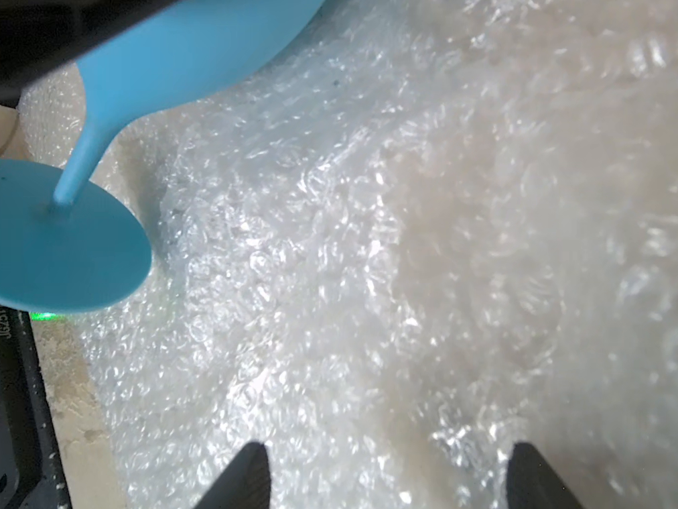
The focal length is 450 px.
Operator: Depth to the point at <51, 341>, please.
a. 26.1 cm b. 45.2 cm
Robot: a.
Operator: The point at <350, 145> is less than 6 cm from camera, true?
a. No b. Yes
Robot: a.
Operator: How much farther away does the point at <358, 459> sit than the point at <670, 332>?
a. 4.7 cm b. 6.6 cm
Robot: a.
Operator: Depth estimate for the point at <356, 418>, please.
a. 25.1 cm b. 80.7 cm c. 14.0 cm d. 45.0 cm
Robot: c.
